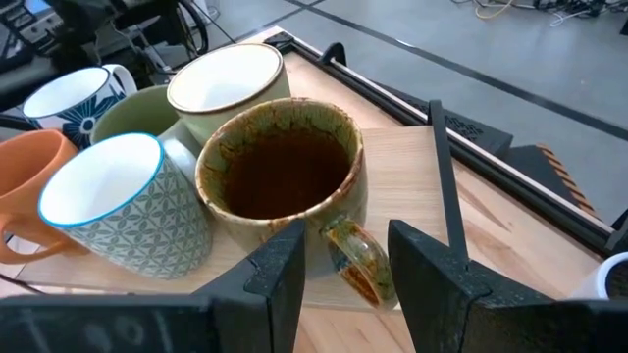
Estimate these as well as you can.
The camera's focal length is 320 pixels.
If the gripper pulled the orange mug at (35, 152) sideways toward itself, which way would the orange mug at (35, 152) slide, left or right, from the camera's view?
right
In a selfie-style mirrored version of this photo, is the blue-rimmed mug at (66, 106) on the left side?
no
